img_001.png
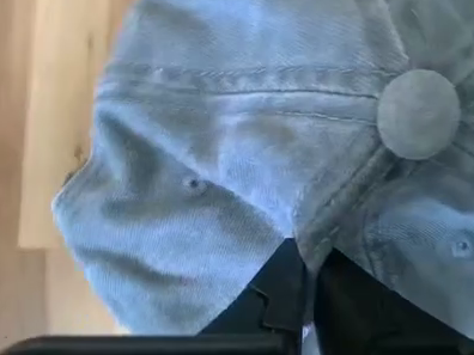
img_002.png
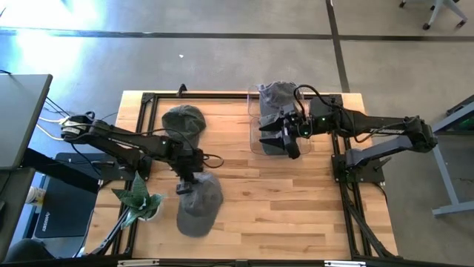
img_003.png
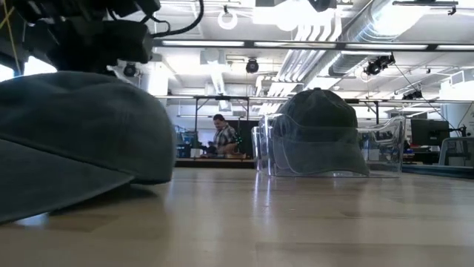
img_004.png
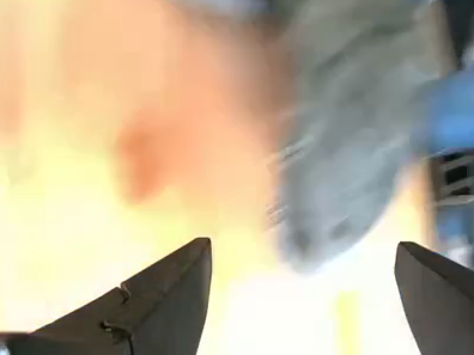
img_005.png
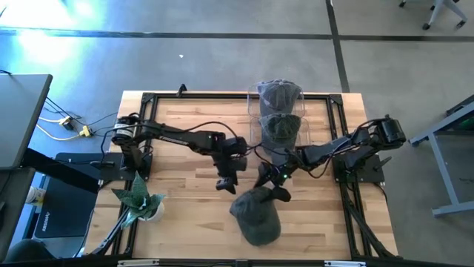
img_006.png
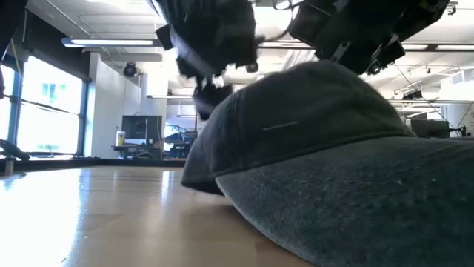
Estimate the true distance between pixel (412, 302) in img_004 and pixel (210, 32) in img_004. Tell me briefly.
It's about 19.4 centimeters.
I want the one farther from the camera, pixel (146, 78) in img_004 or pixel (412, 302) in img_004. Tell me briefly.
The more distant is pixel (146, 78) in img_004.
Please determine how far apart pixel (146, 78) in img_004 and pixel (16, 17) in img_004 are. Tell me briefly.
~5.9 centimeters
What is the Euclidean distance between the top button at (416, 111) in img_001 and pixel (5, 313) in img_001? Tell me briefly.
Around 17.3 centimeters, point to point.
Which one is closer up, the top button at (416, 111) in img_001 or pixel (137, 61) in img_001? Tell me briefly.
The nearer one is the top button at (416, 111) in img_001.
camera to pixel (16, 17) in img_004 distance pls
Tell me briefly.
Maybe 17.7 centimeters.
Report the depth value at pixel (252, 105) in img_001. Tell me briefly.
It's roughly 12.1 centimeters from the lens.
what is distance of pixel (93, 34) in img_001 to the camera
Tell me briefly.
It's 16.8 centimeters away.
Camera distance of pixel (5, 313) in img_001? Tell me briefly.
Close to 16.4 centimeters.
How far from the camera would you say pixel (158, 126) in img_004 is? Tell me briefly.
Looks like 20.7 centimeters.
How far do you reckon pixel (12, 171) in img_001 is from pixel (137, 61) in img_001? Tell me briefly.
Roughly 7.3 centimeters in a straight line.
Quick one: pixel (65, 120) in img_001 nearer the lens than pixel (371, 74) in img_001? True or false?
false
